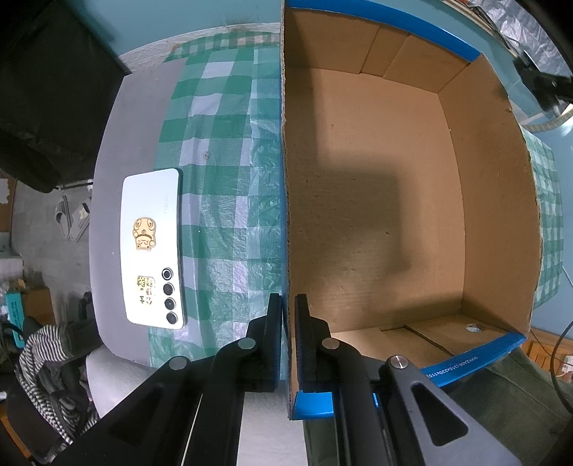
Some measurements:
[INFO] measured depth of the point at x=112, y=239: 8 in
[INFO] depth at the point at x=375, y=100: 8 in
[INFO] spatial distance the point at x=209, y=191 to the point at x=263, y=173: 2 in
